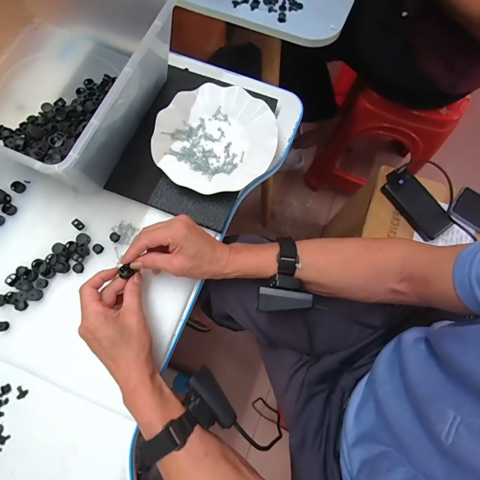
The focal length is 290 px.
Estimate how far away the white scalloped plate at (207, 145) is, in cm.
45.3
